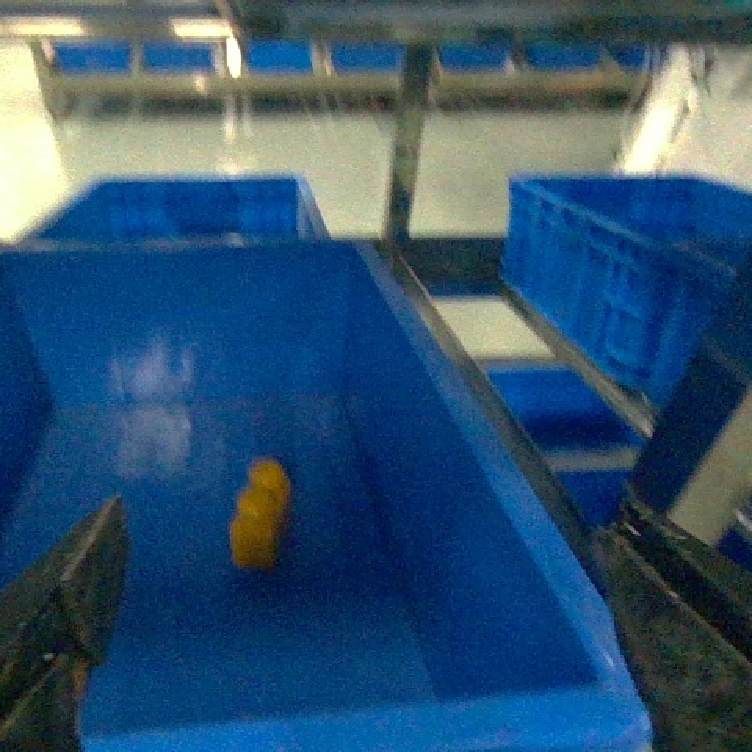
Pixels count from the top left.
The approach-axis offset between the TCP and the yellow block is 262mm.
Seen from the wrist camera, the yellow block is offset from the fingertips by 38mm to the left.
